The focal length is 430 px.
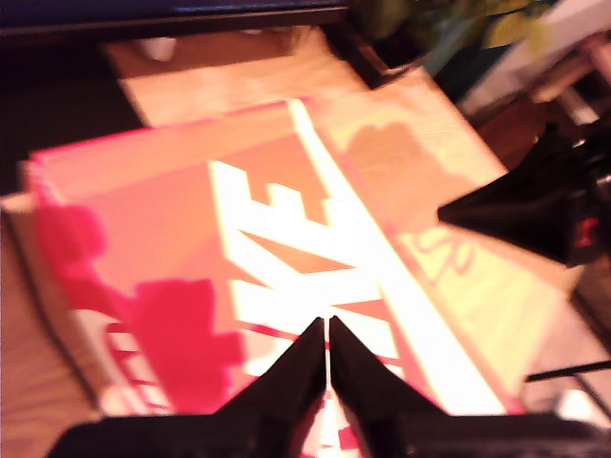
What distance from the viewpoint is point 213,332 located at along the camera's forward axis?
0.800 ft

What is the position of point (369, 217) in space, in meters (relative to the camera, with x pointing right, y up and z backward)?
(0.042, 0.016, -0.335)

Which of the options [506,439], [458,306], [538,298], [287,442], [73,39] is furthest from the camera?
[538,298]

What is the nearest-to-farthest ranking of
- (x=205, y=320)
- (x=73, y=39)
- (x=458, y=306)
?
(x=205, y=320) < (x=73, y=39) < (x=458, y=306)

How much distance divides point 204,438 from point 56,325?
0.996ft

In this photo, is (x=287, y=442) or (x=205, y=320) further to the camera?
(x=205, y=320)

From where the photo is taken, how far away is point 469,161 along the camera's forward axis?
0.618 metres

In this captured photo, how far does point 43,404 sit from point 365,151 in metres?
0.404

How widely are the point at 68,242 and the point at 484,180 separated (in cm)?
53.9

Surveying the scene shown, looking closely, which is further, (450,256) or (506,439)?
(450,256)

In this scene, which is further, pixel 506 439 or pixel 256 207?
pixel 256 207

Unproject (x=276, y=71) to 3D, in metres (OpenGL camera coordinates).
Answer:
(-0.047, 0.199, -0.514)

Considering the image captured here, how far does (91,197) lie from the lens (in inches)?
9.40

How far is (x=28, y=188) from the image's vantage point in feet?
1.082

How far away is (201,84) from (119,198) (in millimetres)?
250

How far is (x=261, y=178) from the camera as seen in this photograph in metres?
0.303

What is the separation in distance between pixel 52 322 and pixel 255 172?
0.177 metres

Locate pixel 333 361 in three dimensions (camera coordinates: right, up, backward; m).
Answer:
(0.004, -0.032, -0.111)

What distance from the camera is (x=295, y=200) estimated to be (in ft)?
1.016

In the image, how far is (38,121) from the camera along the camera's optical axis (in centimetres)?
35.2

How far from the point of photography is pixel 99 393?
0.984 feet

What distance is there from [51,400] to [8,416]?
0.082 feet

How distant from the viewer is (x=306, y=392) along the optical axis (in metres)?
0.090
